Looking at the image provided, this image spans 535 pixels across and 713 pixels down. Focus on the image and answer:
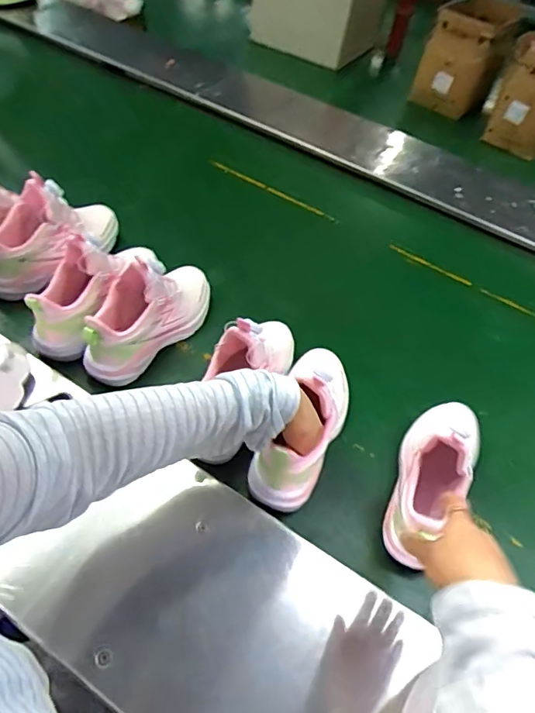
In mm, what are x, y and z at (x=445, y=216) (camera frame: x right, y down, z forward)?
(383, -301, 1094)

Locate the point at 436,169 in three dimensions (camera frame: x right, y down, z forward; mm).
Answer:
(380, -420, 1142)

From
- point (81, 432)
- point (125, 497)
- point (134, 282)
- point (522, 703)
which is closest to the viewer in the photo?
point (522, 703)

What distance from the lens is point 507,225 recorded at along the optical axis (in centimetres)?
107.5

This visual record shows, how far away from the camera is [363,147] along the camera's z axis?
131.5 centimetres

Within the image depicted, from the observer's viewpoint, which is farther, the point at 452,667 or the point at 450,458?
the point at 450,458

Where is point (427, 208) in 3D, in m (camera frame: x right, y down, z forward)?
(0.348, -0.322, 1.104)

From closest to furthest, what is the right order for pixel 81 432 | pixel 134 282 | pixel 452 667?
pixel 452 667 → pixel 81 432 → pixel 134 282

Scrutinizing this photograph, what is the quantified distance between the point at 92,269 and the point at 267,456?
1.173 ft

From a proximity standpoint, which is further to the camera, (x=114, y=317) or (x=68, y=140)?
(x=68, y=140)

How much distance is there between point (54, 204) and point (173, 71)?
0.722 metres

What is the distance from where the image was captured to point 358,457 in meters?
0.689

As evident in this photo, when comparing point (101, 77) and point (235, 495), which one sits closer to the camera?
point (235, 495)

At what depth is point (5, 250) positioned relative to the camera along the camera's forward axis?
74.0 cm

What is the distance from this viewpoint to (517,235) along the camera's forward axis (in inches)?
41.70

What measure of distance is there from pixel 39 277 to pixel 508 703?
0.750m

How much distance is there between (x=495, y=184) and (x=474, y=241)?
0.188m

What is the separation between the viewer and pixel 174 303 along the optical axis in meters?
0.730

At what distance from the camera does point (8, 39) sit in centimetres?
138.6

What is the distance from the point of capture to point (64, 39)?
134.7cm

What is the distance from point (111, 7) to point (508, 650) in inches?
98.77

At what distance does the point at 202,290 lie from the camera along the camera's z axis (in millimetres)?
791

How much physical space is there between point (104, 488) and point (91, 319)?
0.259 m
